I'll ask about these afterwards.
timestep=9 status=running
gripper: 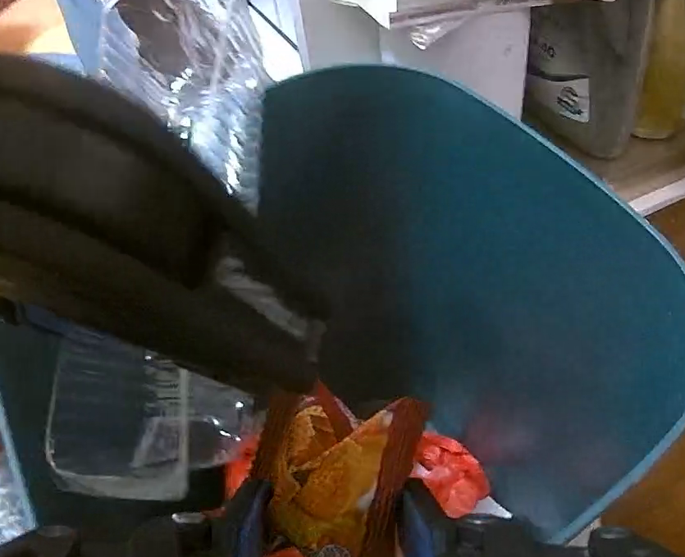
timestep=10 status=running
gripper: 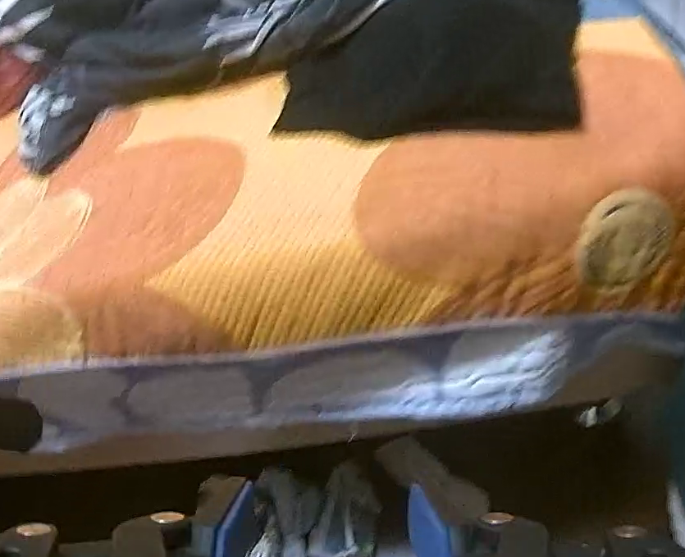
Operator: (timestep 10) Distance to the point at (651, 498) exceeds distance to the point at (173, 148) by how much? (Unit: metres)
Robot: 0.094 m
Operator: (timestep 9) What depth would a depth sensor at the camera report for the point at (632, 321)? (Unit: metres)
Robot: 0.213 m
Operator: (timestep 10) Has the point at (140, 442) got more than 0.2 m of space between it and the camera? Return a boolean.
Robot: True
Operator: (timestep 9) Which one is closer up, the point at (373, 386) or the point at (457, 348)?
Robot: The point at (457, 348)
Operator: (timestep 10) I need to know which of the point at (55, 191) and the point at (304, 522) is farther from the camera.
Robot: The point at (304, 522)
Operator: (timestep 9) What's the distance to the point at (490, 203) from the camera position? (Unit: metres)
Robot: 0.276 m
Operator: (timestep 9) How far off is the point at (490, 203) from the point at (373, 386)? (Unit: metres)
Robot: 0.190 m
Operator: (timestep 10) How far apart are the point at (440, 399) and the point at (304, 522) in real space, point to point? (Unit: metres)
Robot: 0.275 m
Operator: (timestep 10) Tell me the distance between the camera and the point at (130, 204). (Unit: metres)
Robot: 0.427 m
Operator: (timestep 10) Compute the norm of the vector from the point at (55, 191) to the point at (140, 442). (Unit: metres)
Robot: 0.228 m
